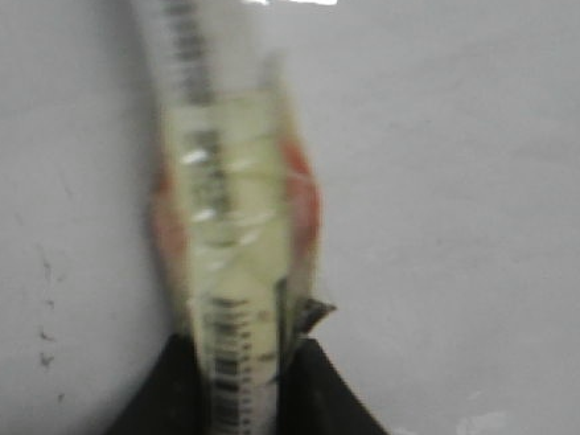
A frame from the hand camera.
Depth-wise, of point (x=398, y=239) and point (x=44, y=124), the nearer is point (x=44, y=124).
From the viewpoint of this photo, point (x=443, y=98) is 0.125 meters away.
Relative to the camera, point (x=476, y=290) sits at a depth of 0.138 meters.
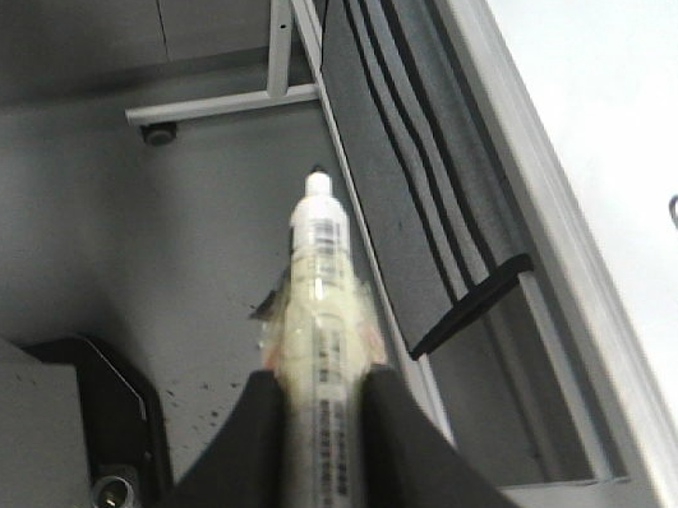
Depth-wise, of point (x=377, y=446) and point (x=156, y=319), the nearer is point (x=377, y=446).
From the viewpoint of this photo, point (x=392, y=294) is 0.677 meters away.
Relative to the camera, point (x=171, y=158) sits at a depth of 1.200 meters.
